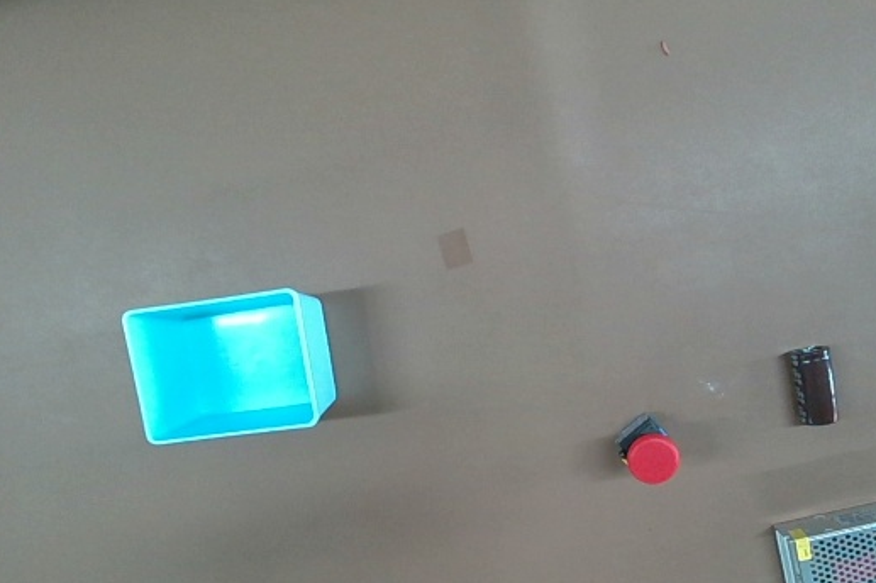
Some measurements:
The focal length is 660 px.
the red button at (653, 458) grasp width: 3.8 cm
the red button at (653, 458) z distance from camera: 49.3 cm
